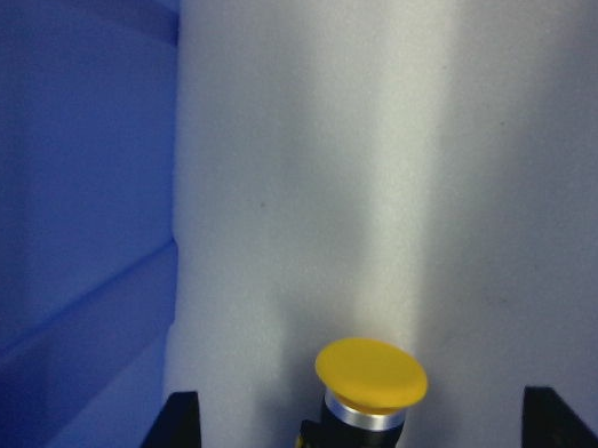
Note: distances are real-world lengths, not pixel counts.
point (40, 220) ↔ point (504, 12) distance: 16.2 cm
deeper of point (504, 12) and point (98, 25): Point (504, 12)
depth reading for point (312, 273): 20.8 cm
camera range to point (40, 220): 12.5 cm
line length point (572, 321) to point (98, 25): 18.9 cm
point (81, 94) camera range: 13.5 cm
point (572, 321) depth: 19.9 cm
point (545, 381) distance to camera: 20.5 cm
